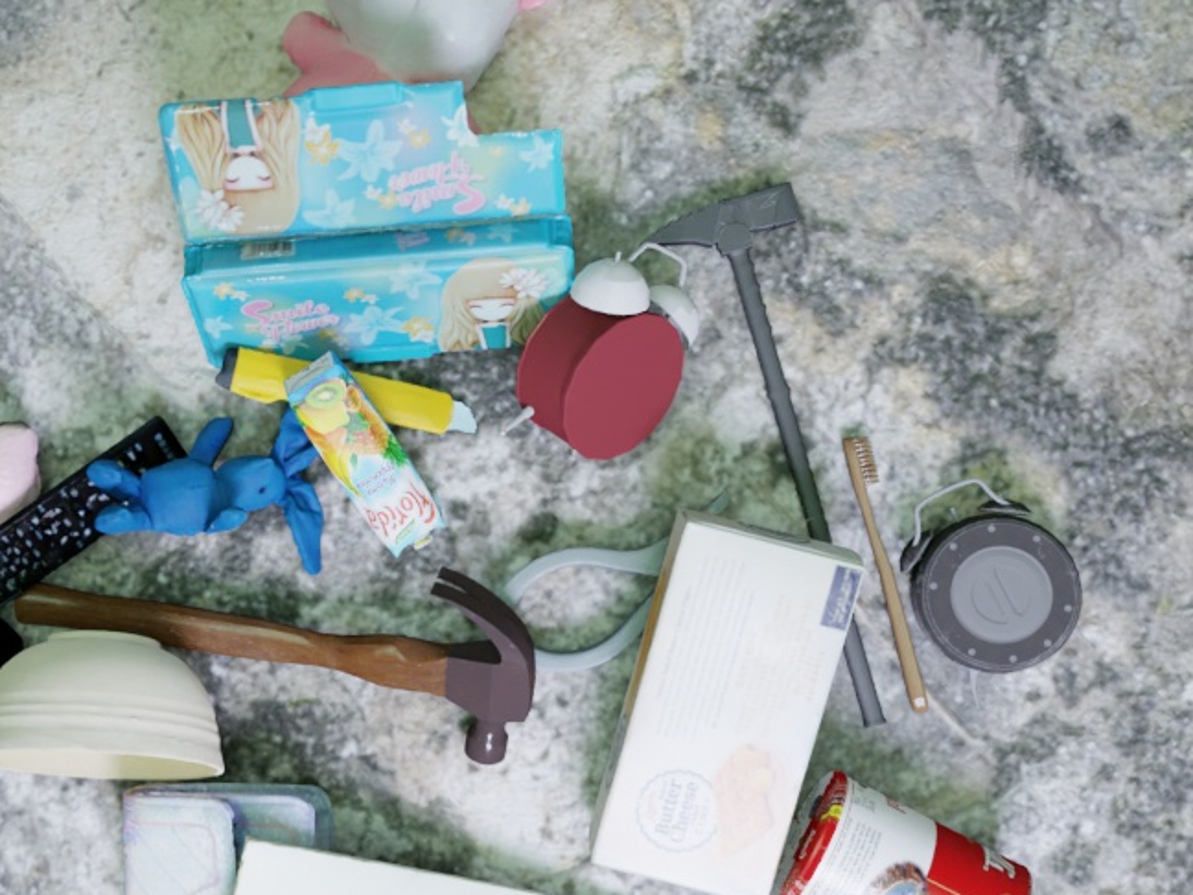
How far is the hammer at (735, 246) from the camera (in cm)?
100.7
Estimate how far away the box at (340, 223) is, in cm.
97.1
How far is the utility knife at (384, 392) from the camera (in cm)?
102.1
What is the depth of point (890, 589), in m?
0.987
